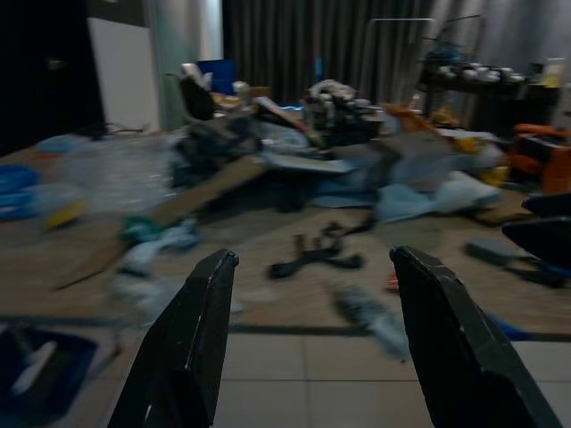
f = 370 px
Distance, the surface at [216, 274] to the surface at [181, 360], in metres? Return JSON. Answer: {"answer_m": 0.029}
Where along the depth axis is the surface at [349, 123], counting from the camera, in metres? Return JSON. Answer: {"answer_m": 0.727}
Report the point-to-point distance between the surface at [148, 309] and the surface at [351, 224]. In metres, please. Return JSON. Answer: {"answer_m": 0.270}
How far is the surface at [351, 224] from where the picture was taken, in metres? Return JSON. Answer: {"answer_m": 0.467}
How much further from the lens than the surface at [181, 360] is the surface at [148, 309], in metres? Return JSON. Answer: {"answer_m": 0.223}
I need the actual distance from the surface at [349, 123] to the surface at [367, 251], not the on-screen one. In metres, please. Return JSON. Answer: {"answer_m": 0.392}
